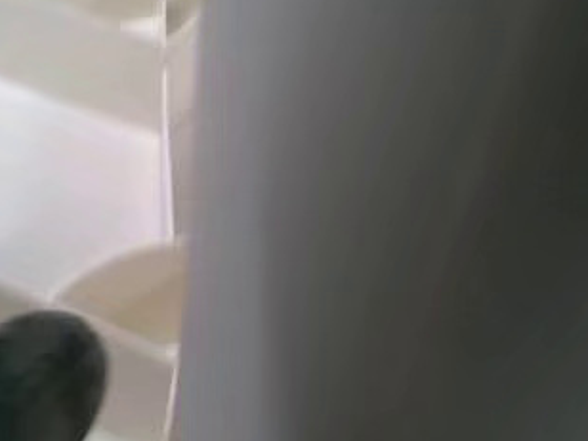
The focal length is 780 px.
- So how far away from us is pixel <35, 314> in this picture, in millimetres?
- 86 millimetres.
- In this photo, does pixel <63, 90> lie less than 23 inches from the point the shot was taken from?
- Yes.
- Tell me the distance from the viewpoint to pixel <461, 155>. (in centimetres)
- 6.3 centimetres.
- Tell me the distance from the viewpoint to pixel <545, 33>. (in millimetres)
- 60 millimetres.
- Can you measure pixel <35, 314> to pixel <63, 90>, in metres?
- 0.175 metres.
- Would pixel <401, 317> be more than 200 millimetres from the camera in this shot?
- No.
